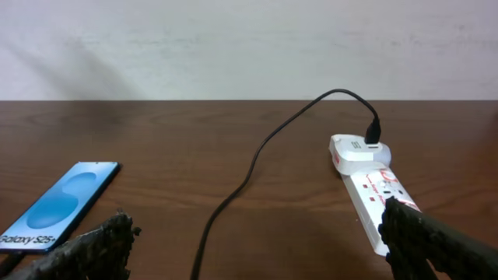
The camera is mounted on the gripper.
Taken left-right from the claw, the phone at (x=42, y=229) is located 23.6 cm left.
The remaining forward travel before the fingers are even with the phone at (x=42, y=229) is 14.5 cm.
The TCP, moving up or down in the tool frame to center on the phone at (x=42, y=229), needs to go 14.2 cm down.
